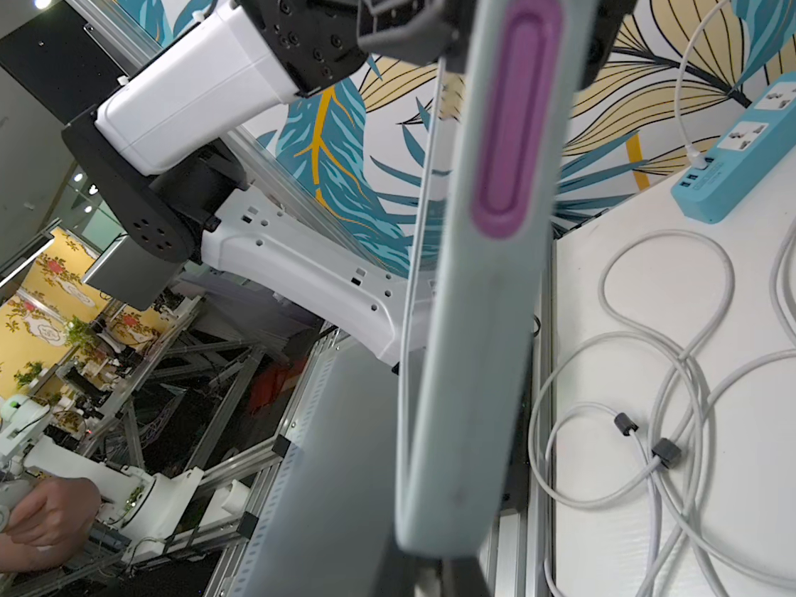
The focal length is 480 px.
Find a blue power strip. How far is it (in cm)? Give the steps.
Pixel: (794, 104)
Edge pixels: (735, 123), (775, 164)
Size in pixels = √((775 − 735)² + (164 − 123)²) = 57 px
Real size ≈ 5.3 cm
Distance = focal length × real size / size in pixels = 480 × 5.3 / 57 = 44.6 cm
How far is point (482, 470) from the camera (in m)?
0.07
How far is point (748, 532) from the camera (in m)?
0.29
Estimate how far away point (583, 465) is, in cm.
40.6
